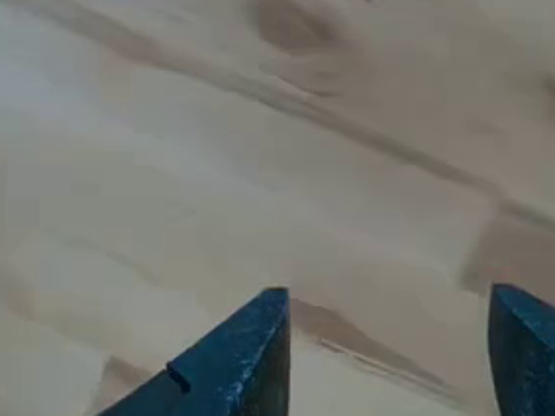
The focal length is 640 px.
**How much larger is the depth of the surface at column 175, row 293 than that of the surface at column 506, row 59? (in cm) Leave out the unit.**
4.1

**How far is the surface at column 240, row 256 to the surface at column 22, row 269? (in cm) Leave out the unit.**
9.2

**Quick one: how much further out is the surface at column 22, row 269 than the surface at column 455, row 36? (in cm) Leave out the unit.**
4.7

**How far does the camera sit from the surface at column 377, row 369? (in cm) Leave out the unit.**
26.5

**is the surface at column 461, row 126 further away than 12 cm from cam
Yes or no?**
Yes

